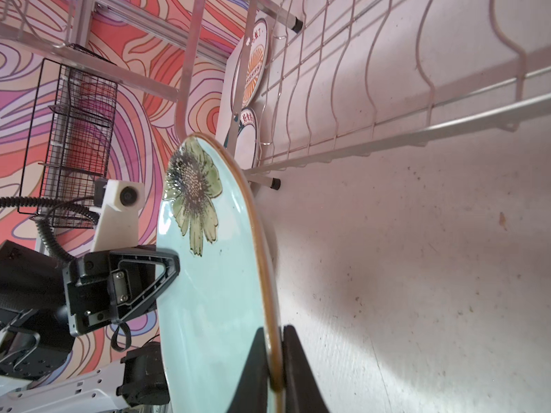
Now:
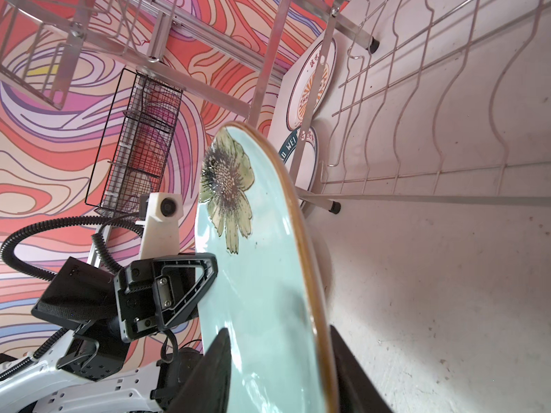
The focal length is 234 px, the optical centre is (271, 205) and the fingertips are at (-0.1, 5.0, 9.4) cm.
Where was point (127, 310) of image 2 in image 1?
[77, 304]
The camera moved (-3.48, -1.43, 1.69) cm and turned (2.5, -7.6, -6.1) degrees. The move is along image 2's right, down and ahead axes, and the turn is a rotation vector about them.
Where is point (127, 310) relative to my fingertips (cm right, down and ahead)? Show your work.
In image 1: (77, 304)
Lens distortion: small
Corrected for the turn = (77, 304) rotated by (-2.5, 7.6, 6.1) degrees = (113, 288)
Shift in y = 288 - 310 = -22 px
Pixels from centre = 288 - 205 = 83 px
Depth = (focal length × move down - pixels from centre × move ahead) / shift = (234 × (-1.43) - 83 × 1.69) / (-22) = (-334.62 - 140.27) / (-22) = -474.89 / (-22) = 21.6 cm
Right of the camera ≈ -13.3 cm
Down from the camera ≈ 9.1 cm
From the fingertips = (right, down, depth) - fingertips = (-13.3, 9.1, 21.6) - (-0.1, 5.0, 9.4) = (-13.2, 4.1, 12.2) cm
Between the fingers? no
